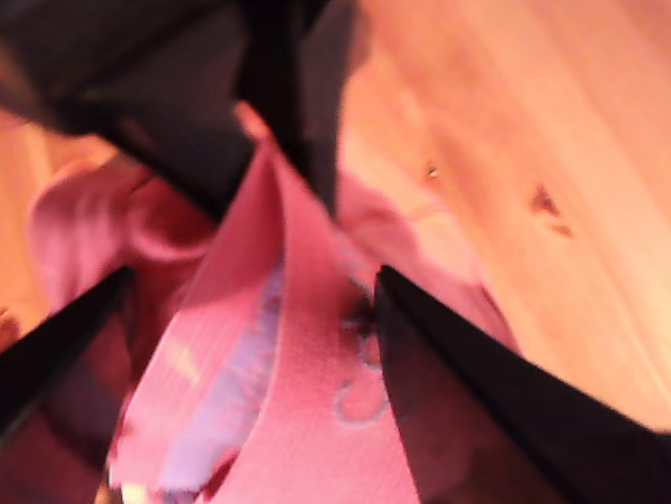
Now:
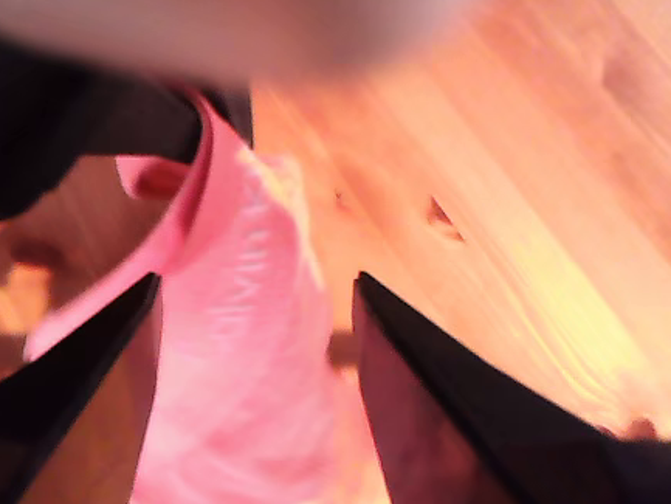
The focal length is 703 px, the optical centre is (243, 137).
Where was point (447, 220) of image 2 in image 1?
[555, 213]
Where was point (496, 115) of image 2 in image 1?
[631, 102]
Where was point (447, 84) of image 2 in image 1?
[576, 60]
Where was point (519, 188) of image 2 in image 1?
[648, 187]
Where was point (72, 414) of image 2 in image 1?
on the gripper
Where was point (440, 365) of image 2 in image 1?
on the gripper
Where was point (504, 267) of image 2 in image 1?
[616, 274]
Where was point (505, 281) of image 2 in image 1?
[616, 290]
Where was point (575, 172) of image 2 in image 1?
out of view
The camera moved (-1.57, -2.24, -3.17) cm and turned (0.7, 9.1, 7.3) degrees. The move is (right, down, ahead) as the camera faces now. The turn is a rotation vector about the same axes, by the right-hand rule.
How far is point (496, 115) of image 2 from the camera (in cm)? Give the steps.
Match in image 1: (631, 102)
Lens distortion: small
With the camera's turn undone = (631, 102) rotated by (-0.7, -9.1, -7.3) degrees = (490, 74)
Shift in y = 74 - 115 = -41 px
Pixels from centre = 74 - 137 = -63 px
Depth = (focal length × move down - pixels from centre × move ahead) / shift = (703 × (-2.24) - (-63) × (-3.17)) / (-41) = (-1574.72 - 199.71) / (-41) = -1774.43 / (-41) = 43.3 cm
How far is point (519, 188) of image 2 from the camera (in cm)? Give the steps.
Match in image 1: (648, 187)
Lens distortion: small
With the camera's turn undone = (648, 187) rotated by (-0.7, -9.1, -7.3) degrees = (514, 150)
Shift in y = 150 - 188 = -38 px
Pixels from centre = 150 - 137 = 13 px
Depth = (focal length × move down - pixels from centre × move ahead) / shift = (703 × (-2.24) - 13 × (-3.17)) / (-38) = (-1574.72 - (-41.21)) / (-38) = -1533.51 / (-38) = 40.4 cm
